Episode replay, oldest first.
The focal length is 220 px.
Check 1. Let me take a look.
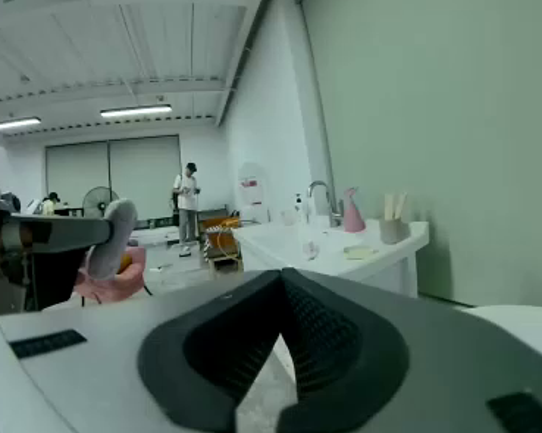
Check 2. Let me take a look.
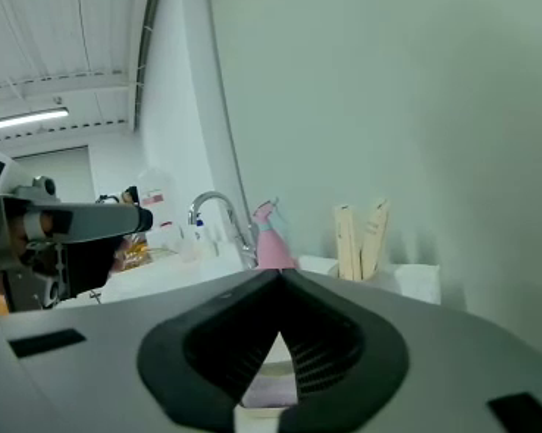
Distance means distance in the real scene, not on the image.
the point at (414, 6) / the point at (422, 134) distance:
0.28 m
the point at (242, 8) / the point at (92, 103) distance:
3.86 m
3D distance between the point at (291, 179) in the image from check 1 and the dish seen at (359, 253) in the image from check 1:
1.14 m
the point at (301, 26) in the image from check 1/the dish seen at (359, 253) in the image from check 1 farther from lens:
the point at (301, 26) in the image from check 1
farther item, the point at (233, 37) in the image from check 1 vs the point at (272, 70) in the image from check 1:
the point at (233, 37) in the image from check 1
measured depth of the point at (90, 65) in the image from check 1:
2.18 m
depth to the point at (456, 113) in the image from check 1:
0.62 m
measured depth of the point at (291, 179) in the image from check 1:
1.79 m
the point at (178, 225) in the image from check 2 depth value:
1.94 m
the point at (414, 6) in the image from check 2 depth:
0.26 m
